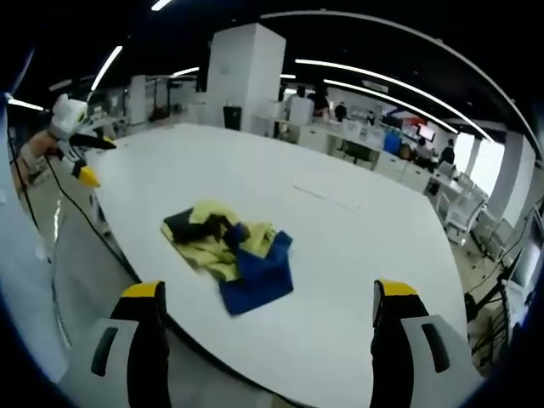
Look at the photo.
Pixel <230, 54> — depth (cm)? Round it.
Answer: Approx. 228 centimeters
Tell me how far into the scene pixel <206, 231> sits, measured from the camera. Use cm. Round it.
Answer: Approx. 37 centimeters
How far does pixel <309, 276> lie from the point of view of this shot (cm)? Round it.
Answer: Approx. 34 centimeters
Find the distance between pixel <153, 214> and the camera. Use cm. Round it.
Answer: Approx. 43 centimeters
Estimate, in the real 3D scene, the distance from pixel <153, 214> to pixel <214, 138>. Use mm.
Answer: Approx. 891 millimeters
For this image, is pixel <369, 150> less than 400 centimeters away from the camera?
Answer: Yes
